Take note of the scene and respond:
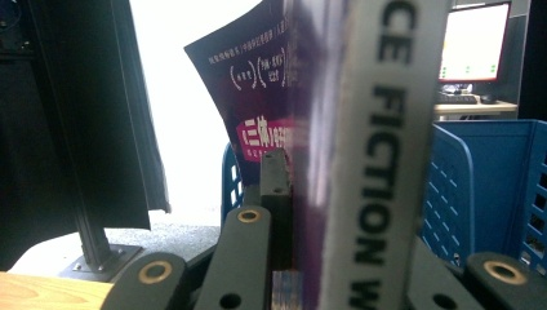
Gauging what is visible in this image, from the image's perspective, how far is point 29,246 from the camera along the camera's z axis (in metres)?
1.263

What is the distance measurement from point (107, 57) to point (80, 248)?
101.7 centimetres

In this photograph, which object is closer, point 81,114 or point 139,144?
point 81,114

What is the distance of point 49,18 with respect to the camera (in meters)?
1.164

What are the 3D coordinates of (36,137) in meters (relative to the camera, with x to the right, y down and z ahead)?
(-1.047, -0.081, 1.235)

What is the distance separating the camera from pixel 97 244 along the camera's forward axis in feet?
4.653

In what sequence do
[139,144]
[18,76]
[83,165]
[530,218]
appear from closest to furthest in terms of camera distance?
1. [530,218]
2. [18,76]
3. [83,165]
4. [139,144]

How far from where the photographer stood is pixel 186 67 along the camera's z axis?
65.23 inches

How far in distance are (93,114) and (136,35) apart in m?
0.587

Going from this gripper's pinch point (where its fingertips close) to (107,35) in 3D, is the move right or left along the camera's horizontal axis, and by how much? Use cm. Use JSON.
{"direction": "left", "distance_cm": 71.6}

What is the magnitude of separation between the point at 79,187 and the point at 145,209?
315 millimetres

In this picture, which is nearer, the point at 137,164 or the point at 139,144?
the point at 137,164

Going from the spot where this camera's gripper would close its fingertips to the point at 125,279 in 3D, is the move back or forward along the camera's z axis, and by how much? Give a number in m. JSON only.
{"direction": "back", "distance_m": 0.057}

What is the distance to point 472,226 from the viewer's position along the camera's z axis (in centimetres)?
17.4

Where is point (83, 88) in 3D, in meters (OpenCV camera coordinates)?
(-0.852, -0.303, 1.253)

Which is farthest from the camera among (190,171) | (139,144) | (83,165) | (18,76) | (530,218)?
(190,171)

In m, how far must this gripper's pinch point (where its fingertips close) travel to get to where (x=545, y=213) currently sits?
0.250

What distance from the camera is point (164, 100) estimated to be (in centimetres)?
174.3

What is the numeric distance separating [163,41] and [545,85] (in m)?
1.827

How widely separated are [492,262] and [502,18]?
5.721ft

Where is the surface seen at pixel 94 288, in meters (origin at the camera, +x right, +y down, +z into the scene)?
(-0.289, 0.216, 0.452)

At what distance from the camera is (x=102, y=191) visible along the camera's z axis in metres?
1.402

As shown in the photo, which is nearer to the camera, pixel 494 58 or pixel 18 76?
pixel 18 76

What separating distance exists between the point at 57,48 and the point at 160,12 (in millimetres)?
596

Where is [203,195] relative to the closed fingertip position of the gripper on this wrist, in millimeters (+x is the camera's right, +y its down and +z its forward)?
(-483, 266, 1810)

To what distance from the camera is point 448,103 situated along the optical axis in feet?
4.233

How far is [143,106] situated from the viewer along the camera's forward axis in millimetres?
1712
